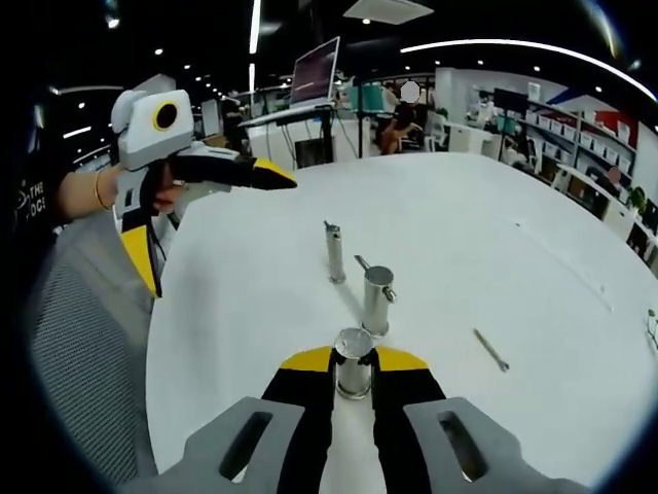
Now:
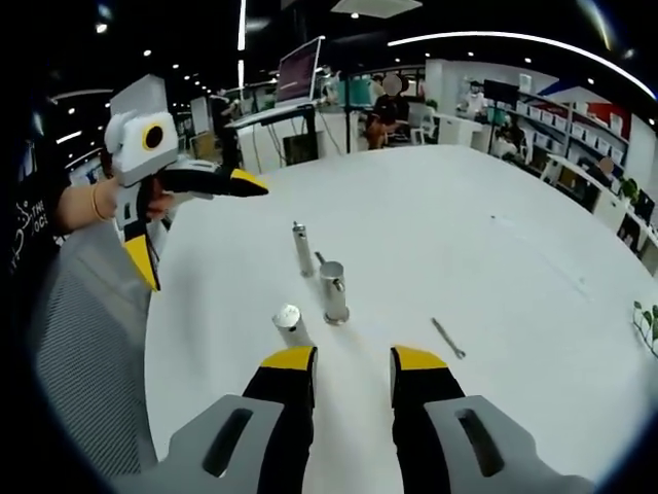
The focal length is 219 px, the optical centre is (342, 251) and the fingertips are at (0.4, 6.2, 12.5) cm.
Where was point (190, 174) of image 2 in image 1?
[207, 161]
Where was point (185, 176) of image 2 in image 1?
[200, 164]
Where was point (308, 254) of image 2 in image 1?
[340, 258]
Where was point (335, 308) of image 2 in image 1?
[375, 319]
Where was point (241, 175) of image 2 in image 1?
[265, 165]
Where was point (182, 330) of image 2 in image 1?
[188, 333]
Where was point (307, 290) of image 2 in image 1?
[337, 298]
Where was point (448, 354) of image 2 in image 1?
[491, 366]
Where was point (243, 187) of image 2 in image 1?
[267, 179]
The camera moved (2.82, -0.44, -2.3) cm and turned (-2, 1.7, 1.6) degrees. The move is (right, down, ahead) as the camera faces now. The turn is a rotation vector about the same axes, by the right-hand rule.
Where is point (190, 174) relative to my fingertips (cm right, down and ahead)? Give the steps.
Same point in image 1: (207, 161)
Lens distortion: too large to triangulate
Estimated depth: about 18.7 cm
Right of the camera: about -16.8 cm
Down from the camera: about -8.5 cm
From the fingertips = (right, down, depth) - fingertips = (-16.8, -8.5, 18.7) - (0.4, 6.2, 12.5) = (-17.2, -14.7, 6.2) cm
Between the fingers? no
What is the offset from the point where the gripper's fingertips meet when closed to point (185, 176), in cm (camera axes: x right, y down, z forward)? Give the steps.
Same point in image 1: (200, 164)
Lens distortion: too large to triangulate
Estimated depth: about 18.5 cm
Right of the camera: about -17.4 cm
Down from the camera: about -8.3 cm
From the fingertips = (right, down, depth) - fingertips = (-17.4, -8.3, 18.5) - (0.4, 6.2, 12.5) = (-17.8, -14.5, 6.0) cm
Between the fingers? no
